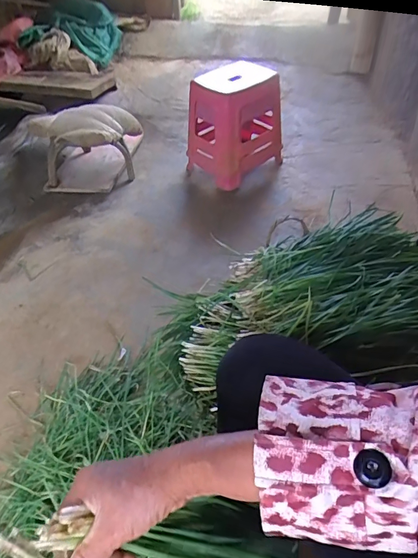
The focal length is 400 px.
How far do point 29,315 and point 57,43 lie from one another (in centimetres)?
182.3

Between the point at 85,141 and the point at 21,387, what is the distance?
1026mm

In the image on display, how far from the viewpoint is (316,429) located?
0.322 meters

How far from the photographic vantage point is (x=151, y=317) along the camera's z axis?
1.099m

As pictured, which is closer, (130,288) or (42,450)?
(42,450)

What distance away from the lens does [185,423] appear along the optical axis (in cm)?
84.9

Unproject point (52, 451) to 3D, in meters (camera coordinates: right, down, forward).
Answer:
(-0.308, 0.338, 0.781)

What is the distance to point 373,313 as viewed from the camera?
633mm

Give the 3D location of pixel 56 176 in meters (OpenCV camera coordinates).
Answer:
(-0.627, -0.420, 1.631)

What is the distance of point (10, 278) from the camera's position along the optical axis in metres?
1.283

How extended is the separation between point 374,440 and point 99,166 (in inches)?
71.48

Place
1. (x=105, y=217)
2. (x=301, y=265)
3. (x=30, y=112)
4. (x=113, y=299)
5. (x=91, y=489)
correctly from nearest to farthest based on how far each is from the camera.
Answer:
(x=91, y=489) < (x=301, y=265) < (x=113, y=299) < (x=105, y=217) < (x=30, y=112)

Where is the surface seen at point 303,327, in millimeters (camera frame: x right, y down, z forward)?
(154, 79, 647)

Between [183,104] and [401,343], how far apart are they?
1.906 m

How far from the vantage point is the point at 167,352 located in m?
0.772

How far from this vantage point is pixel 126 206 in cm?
159.9

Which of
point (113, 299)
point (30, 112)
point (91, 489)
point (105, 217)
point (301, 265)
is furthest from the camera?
point (30, 112)

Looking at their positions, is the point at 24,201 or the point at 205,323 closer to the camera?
the point at 205,323

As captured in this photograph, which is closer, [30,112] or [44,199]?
[44,199]

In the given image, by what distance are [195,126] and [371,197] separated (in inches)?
31.79

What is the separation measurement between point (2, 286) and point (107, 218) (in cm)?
46.4

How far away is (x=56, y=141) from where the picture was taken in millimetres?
1598

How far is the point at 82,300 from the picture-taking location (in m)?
1.214
